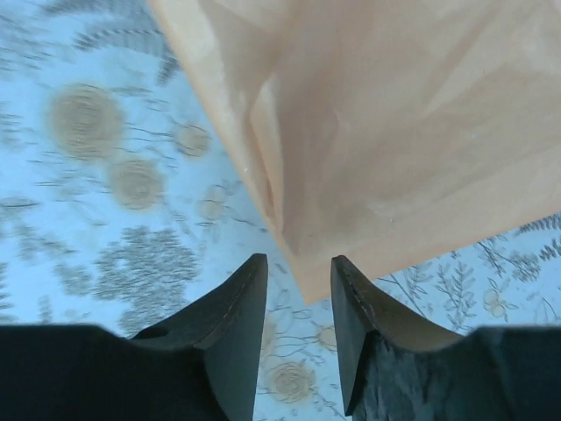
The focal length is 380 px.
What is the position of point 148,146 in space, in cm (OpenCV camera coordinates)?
(-7.1, -3.4, 20.9)

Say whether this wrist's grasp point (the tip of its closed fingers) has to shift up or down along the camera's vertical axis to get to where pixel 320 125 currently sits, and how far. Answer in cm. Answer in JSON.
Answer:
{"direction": "up", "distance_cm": 6.5}

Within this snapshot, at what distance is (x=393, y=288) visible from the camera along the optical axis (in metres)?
0.22

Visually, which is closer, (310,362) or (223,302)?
(223,302)

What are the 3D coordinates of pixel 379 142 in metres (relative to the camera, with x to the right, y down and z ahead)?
(0.053, -0.036, 0.202)

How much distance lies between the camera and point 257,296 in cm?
11.4

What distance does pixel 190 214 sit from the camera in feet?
0.70

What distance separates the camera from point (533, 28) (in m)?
0.19

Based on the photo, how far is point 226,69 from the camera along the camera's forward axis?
19.4 cm

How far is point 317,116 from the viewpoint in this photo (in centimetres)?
20.0

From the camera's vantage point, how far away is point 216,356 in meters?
0.06

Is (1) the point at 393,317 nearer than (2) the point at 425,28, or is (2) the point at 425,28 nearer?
(1) the point at 393,317

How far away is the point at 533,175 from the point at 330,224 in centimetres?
12.1

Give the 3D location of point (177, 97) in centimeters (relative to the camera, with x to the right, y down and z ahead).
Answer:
(-5.5, -6.0, 20.6)

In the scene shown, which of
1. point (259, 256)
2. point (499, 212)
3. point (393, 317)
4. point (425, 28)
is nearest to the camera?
point (393, 317)

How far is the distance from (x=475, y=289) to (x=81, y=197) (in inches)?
9.21

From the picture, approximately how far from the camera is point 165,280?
21.9 cm

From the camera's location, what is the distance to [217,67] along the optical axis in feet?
0.63

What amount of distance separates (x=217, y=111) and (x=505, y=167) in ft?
0.53

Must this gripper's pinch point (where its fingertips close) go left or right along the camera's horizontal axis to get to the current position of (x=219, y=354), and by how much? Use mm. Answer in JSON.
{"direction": "left", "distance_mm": 18}

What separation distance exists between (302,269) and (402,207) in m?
0.07

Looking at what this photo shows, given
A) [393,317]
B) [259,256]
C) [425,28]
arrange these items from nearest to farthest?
[393,317] < [259,256] < [425,28]

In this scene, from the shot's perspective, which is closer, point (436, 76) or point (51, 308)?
point (436, 76)

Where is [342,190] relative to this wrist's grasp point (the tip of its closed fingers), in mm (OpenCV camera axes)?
(27, -31, 59)

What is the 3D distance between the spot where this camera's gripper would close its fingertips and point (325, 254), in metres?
0.07

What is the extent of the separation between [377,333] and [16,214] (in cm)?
21.7

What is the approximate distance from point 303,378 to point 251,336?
0.471ft
